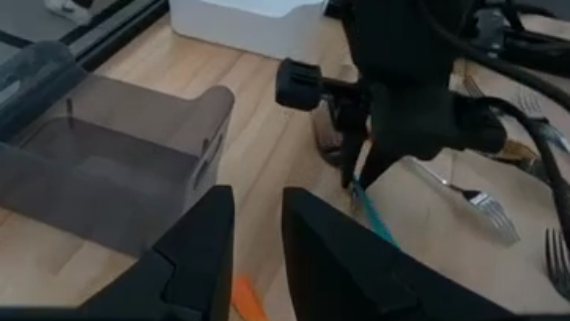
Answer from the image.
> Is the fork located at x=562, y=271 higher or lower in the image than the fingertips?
Lower.
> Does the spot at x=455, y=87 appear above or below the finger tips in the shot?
Above.
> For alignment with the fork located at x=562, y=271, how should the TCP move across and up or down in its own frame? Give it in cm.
Right by 25.9 centimetres; down by 18.6 centimetres.
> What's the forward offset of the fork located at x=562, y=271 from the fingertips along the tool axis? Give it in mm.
About 236 millimetres.
